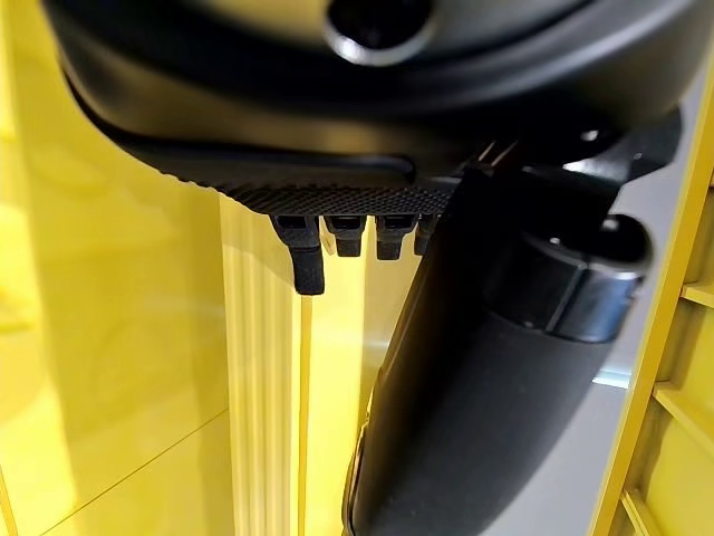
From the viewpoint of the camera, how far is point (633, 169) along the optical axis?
59 mm

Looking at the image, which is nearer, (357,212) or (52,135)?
(357,212)

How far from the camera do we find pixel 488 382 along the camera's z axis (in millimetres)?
65

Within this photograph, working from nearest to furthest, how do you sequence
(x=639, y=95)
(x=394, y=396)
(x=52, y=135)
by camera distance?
1. (x=639, y=95)
2. (x=394, y=396)
3. (x=52, y=135)

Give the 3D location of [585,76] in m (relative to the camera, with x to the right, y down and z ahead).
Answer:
(0.029, -0.028, 0.046)

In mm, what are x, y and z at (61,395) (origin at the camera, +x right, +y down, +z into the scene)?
(-177, 65, 192)

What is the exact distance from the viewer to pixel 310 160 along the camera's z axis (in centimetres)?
6.3

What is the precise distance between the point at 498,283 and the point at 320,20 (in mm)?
48

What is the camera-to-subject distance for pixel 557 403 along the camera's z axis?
6.5 centimetres

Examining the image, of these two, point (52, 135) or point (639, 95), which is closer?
point (639, 95)

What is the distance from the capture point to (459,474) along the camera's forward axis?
7.2 cm

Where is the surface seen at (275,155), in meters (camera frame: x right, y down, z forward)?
(-0.019, -0.024, 0.064)

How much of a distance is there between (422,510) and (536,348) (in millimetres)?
49

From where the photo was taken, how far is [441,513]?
0.078m

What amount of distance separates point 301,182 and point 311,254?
6.9 centimetres

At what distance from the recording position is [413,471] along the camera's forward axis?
7.4cm

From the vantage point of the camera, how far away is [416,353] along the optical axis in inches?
2.80

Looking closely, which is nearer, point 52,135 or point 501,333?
point 501,333

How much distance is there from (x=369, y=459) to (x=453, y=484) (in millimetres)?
21

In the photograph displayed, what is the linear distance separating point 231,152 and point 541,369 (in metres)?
0.070

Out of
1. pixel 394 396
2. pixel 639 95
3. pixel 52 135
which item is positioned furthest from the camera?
pixel 52 135

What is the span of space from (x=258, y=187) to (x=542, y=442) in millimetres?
81

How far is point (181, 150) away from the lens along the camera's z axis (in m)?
0.061
